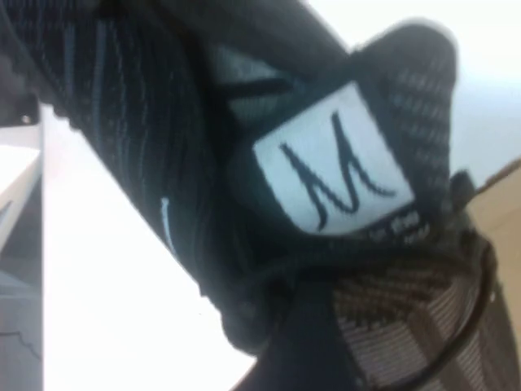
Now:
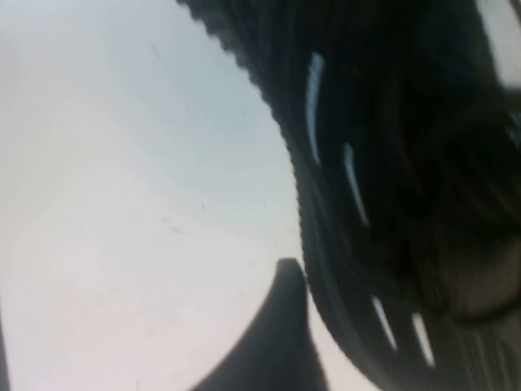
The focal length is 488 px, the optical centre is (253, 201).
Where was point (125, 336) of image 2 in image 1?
out of view
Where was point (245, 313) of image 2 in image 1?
out of view
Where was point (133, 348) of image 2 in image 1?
out of view
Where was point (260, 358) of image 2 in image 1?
on the gripper
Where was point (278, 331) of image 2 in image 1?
on the gripper
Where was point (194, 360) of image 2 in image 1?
out of view
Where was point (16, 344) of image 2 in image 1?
out of view
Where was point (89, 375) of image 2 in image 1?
out of view
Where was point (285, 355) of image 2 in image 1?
on the gripper
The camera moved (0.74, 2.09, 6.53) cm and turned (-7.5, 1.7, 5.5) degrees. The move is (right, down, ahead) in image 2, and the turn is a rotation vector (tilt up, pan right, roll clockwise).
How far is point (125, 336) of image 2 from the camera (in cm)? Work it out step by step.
In image 1: out of view, so can't triangulate
Estimated depth ≈ 36.2 cm
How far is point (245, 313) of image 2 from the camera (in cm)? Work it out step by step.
In image 1: out of view, so can't triangulate
Estimated depth ≈ 37.2 cm
